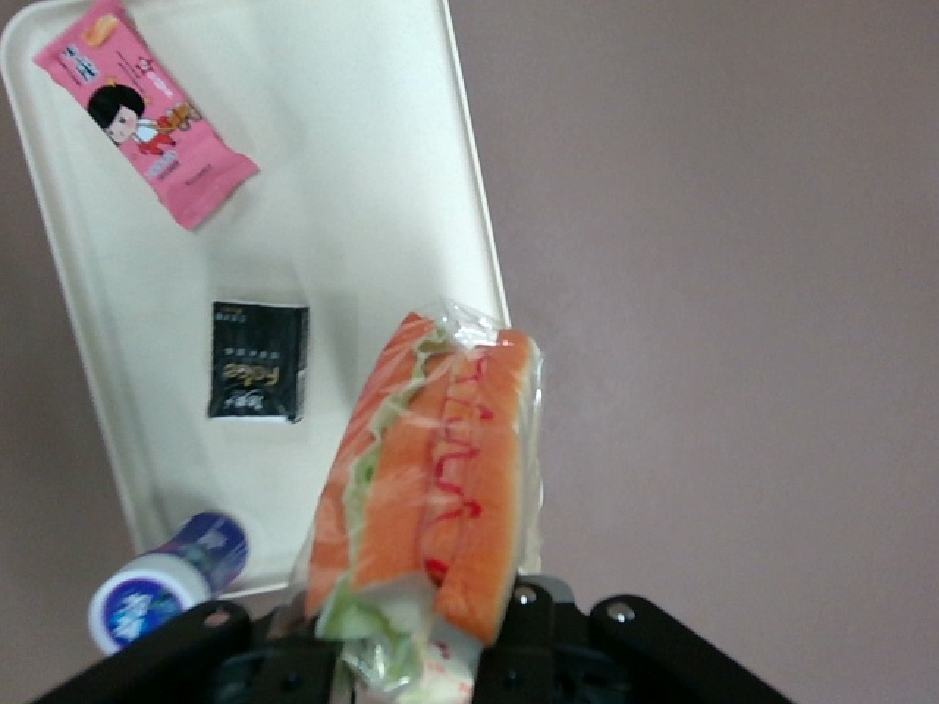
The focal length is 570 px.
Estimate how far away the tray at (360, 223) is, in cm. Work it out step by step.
Actual size: about 27.2 cm
Edges: (71, 313), (491, 229)
Size in pixels = sqrt((491 - 71)^2 + (313 - 229)^2) = 428 px
Depth = focal length * actual size / size in pixels = 570 * 27.2 / 428 = 36.2 cm
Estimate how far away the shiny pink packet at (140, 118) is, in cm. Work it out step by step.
Actual size: about 4.7 cm
Edges: (114, 142), (177, 86)
Size in pixels = sqrt((177 - 114)^2 + (142 - 86)^2) = 84 px
Depth = focal length * actual size / size in pixels = 570 * 4.7 / 84 = 31.9 cm
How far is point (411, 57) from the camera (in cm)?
34.4
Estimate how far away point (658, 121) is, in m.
0.353
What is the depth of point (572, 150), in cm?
35.4
